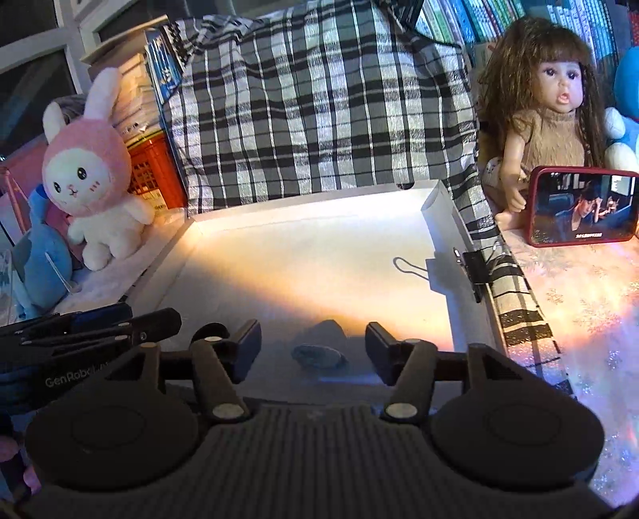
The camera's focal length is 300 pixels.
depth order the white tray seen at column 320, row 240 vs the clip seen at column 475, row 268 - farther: the white tray
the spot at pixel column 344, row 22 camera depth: 266mm
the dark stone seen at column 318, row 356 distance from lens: 189mm
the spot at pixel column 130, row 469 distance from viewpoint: 33mm
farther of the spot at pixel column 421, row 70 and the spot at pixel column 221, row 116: the spot at pixel column 221, row 116
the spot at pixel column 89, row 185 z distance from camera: 320mm
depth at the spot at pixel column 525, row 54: 184mm
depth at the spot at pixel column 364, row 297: 231mm
